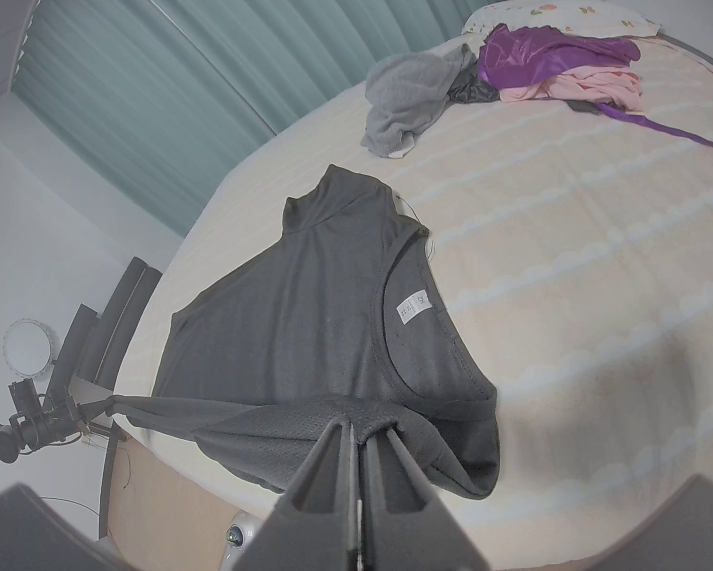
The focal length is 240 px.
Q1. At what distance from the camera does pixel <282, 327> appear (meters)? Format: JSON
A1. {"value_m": 0.290}

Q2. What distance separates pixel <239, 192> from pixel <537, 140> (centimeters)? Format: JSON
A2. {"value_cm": 92.0}

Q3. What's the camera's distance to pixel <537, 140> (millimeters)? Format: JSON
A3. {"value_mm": 238}

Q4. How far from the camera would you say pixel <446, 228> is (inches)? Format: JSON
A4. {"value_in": 9.6}

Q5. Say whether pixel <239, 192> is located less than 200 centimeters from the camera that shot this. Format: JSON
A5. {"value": true}

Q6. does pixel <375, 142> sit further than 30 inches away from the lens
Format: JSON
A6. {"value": false}

